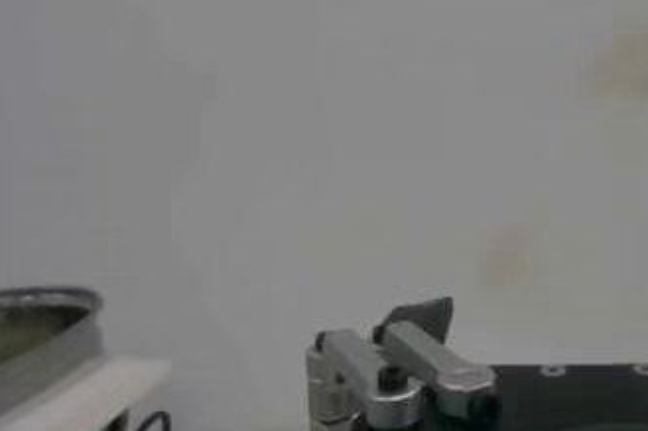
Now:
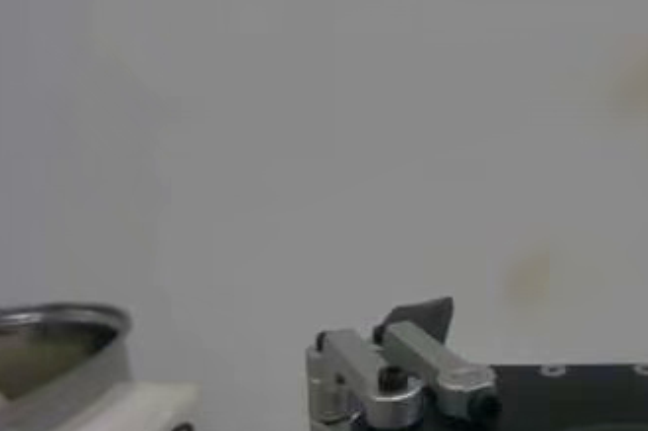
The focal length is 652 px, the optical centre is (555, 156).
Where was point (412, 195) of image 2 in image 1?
[386, 179]
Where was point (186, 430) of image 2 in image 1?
[162, 418]
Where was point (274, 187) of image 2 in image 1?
[247, 173]
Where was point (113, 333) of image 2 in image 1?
[82, 313]
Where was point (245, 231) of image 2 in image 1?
[218, 217]
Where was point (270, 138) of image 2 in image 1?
[242, 124]
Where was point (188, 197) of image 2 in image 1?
[159, 184]
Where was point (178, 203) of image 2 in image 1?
[149, 190]
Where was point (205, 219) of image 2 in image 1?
[177, 206]
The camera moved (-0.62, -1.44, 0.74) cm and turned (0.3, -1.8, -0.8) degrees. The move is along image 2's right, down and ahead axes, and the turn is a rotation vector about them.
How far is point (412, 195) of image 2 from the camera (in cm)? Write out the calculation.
In image 1: (386, 179)
Lens distortion: small
Corrected for the turn = (386, 179) rotated by (-0.3, 1.8, 0.8) degrees = (407, 180)
Shift in y = 180 − 195 = -15 px
Pixels from centre = 180 − 156 = 24 px
Depth = (focal length × move down − pixels from centre × move ahead) ÷ shift = (652 × (-1.44) − 24 × 0.74) ÷ (-15) = (-938.88 − 17.76) ÷ (-15) = -956.64 ÷ (-15) = 63.8 cm
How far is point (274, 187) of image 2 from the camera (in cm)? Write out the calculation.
In image 1: (247, 173)
Lens distortion: small
Corrected for the turn = (247, 173) rotated by (-0.3, 1.8, 0.8) degrees = (271, 172)
Shift in y = 172 − 187 = -15 px
Pixels from centre = 172 − 156 = 16 px
Depth = (focal length × move down − pixels from centre × move ahead) ÷ shift = (652 × (-1.44) − 16 × 0.74) ÷ (-15) = (-938.88 − 11.84) ÷ (-15) = -950.72 ÷ (-15) = 63.4 cm
